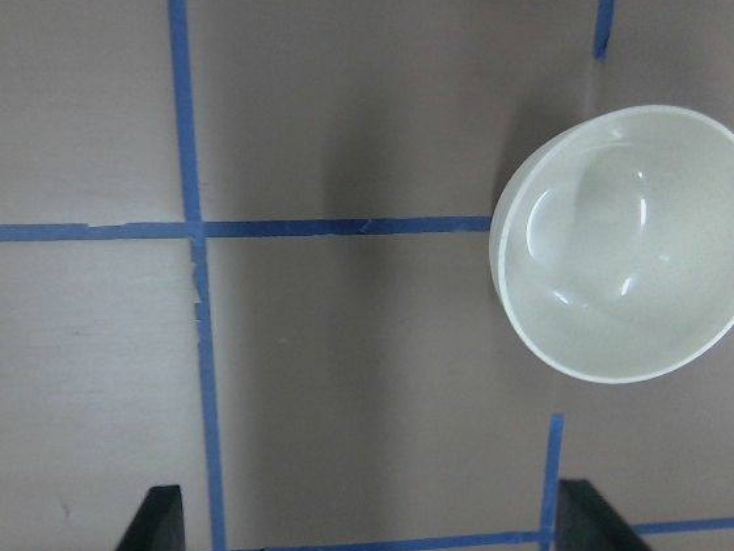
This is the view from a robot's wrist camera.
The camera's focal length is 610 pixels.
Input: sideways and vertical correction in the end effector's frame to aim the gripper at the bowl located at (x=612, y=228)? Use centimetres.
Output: 18.4 cm right and 6.3 cm up
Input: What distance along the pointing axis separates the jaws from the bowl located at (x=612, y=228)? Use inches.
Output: 9.9 in
